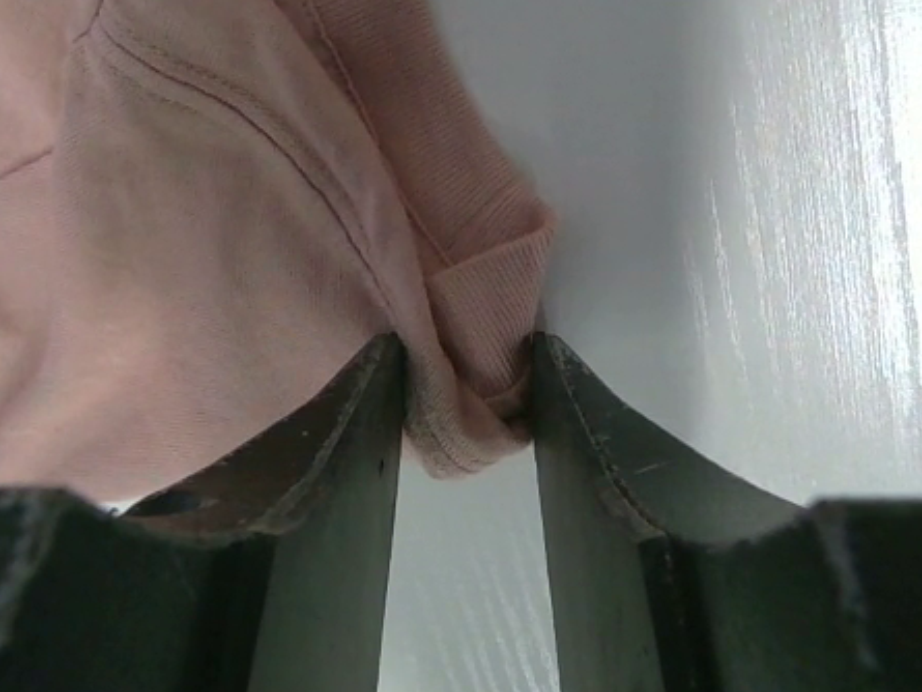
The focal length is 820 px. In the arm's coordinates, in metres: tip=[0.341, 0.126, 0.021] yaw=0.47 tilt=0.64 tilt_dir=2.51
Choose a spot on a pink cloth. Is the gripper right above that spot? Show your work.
Pink cloth: pixel (146, 146)
Going straight down, the gripper lands at: (463, 339)
Error right in the image: about -0.060 m
Error up in the image: about 0.033 m
Image right, in the arm's axes = (cos(yaw), sin(yaw)) = (cos(0.47), sin(0.47)) = (0.892, 0.453)
Image up, in the arm's axes = (-sin(yaw), cos(yaw)) = (-0.453, 0.892)
Move = error right * image right + error up * image up = -0.060 * (0.892, 0.453) + 0.033 * (-0.453, 0.892) = (-0.068, 0.002) m
Goal = tip + move = (0.341, 0.126) + (-0.068, 0.002) = (0.273, 0.128) m
Distance to move = sqrt((-0.068)^2 + 0.002^2) = 0.068 m
Lined up (within 0.02 m)? 0.068 >= 0.02, so no
